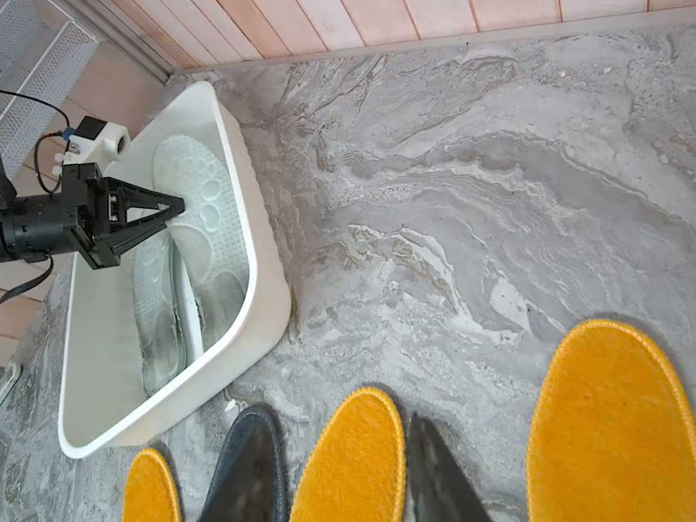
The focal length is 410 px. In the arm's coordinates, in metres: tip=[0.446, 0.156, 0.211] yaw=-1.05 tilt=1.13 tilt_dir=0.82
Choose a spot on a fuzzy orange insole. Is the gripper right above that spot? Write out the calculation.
Fuzzy orange insole: at (619, 481)
Going straight down, the gripper lands at: (524, 476)
Gap right in the picture ≈ 0.046 m
Gap up in the picture ≈ -0.002 m
Picture right, in the arm's axes = (cos(yaw), sin(yaw)) = (cos(-1.05), sin(-1.05)) = (0.498, -0.867)
Picture up, in the arm's axes = (-sin(yaw), cos(yaw)) = (0.867, 0.498)
Move = gap right × picture right + gap up × picture up = 0.046 × (0.498, -0.867) + (-0.002) × (0.867, 0.498) = (0.021, -0.041) m
Target = tip + move = (0.446, 0.156) + (0.021, -0.041) = (0.467, 0.115) m
Distance to move = √(0.021² + (-0.041)²) = 0.046 m
Lined up (within 0.02 m)? 0.046 ≥ 0.02, so no
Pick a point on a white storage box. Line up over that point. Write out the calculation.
White storage box: at (122, 425)
Going straight down, the gripper lands at: (524, 476)
Gap right in the picture ≈ -0.289 m
Gap up in the picture ≈ 0.033 m
Picture right, in the arm's axes = (cos(yaw), sin(yaw)) = (cos(-1.05), sin(-1.05)) = (0.498, -0.867)
Picture up, in the arm's axes = (-sin(yaw), cos(yaw)) = (0.867, 0.498)
Move = gap right × picture right + gap up × picture up = -0.289 × (0.498, -0.867) + 0.033 × (0.867, 0.498) = (-0.115, 0.267) m
Target = tip + move = (0.446, 0.156) + (-0.115, 0.267) = (0.331, 0.423) m
Distance to move = √((-0.115)² + 0.267²) = 0.291 m
Lined up to begin with (within 0.02 m)? 0.291 ≥ 0.02, so no
